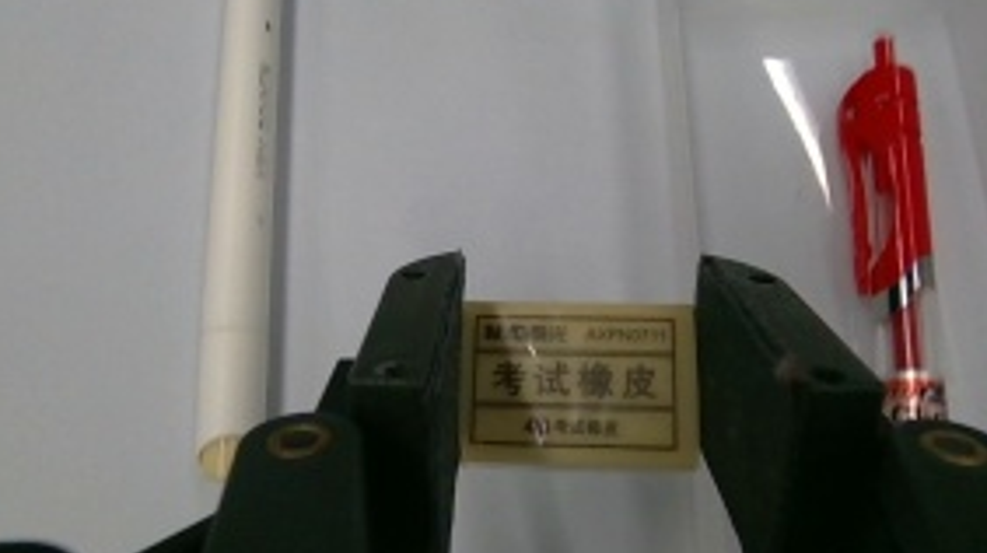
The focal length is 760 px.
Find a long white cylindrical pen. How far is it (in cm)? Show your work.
Pixel: (243, 162)
Edges: (216, 170), (276, 173)
Span in pixels = sqrt((276 - 216)^2 + (173 - 170)^2) = 60 px
Actual span ≈ 1.2 cm
Distance from the camera = focal length * actual span / span in pixels = 760 * 1.2 / 60 = 15.2 cm
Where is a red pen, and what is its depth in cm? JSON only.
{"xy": [876, 110], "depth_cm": 16.0}
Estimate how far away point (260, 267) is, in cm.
15.7
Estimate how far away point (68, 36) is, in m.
0.186
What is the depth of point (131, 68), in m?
0.182
